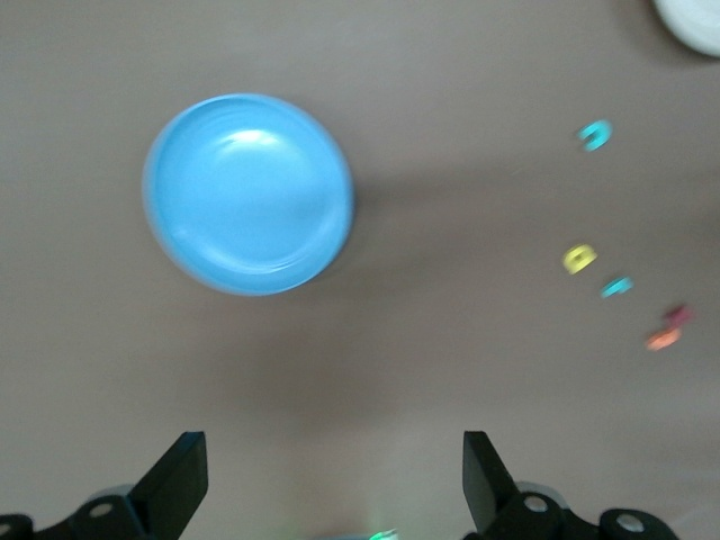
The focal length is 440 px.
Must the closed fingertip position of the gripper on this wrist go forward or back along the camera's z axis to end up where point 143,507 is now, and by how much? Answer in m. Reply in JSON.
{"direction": "back", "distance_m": 0.052}

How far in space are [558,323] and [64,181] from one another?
560 millimetres

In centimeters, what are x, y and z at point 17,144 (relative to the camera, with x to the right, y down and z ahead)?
(-33.9, -12.8, 42.4)

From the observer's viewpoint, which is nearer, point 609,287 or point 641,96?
point 641,96

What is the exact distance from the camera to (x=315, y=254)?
45.5cm

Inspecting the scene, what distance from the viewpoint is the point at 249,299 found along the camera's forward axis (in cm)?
49.0

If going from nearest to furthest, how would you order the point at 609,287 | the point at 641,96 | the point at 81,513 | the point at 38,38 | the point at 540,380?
the point at 81,513 < the point at 38,38 < the point at 641,96 < the point at 609,287 < the point at 540,380

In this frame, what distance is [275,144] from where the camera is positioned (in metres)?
0.426

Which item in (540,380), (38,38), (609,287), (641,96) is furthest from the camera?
(540,380)

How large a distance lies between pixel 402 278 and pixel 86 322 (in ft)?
1.192

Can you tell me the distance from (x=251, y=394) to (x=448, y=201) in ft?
1.074

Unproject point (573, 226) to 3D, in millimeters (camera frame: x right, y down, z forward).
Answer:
(228, -52, 471)

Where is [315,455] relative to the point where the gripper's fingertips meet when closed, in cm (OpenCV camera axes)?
(-5.3, 17.5, 40.8)

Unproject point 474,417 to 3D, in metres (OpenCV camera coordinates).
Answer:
(0.142, 0.184, 0.559)

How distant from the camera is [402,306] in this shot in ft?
1.637

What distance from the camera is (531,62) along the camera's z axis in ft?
1.352

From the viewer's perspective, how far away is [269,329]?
504 mm

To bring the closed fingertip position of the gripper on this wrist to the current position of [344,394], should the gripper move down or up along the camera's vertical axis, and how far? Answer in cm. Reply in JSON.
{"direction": "down", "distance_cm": 8.5}

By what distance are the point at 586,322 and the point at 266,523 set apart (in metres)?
0.511

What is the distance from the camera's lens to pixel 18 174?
434 mm

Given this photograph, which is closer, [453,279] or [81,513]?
[81,513]

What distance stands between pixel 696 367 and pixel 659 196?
0.239 metres

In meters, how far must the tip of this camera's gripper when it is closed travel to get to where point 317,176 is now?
0.317

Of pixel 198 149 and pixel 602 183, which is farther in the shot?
pixel 602 183

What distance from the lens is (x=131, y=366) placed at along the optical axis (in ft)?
1.694

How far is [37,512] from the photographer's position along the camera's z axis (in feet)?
1.949

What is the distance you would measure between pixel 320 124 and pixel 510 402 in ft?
1.327
